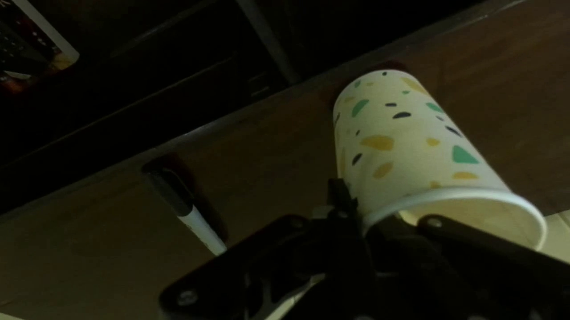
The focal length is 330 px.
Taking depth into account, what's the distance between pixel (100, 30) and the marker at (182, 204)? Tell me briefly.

Straight line: 31.7 cm.

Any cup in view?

yes

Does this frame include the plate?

no

